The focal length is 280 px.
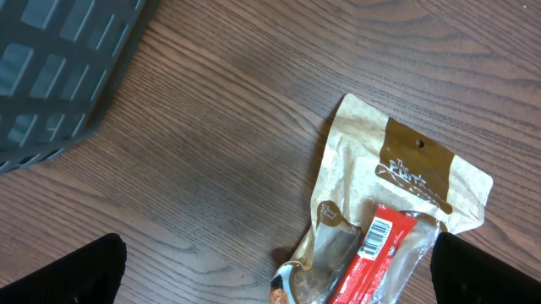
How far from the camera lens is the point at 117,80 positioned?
0.234 m

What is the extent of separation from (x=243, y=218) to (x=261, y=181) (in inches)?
1.54

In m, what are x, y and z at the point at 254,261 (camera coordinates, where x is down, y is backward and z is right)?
(0.102, -0.258, -0.016)

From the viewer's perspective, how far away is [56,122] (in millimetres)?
175

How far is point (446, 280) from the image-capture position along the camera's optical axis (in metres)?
0.084

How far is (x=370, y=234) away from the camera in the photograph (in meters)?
0.203

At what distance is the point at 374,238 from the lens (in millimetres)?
204

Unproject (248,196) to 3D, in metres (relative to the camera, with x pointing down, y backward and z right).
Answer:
(0.040, -0.252, -0.021)

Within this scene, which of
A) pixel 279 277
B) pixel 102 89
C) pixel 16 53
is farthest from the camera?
pixel 279 277

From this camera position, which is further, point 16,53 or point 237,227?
point 237,227

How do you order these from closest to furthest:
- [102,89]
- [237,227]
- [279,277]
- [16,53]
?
[16,53]
[102,89]
[279,277]
[237,227]

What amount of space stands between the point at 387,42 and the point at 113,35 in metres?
0.215

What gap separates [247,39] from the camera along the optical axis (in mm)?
239

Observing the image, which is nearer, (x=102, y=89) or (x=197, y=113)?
(x=102, y=89)

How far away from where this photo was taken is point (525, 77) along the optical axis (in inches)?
9.36

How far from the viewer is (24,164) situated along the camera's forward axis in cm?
17.4

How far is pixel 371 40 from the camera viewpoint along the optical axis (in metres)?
0.238

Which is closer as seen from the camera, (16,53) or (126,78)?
(16,53)

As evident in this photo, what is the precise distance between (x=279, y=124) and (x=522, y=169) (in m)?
0.223

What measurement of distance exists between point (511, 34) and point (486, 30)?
0.071 ft

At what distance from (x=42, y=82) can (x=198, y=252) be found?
0.596 ft

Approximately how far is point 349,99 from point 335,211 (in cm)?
9.8

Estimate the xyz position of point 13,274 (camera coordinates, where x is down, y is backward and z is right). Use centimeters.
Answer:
(11.8, -26.6, -25.1)
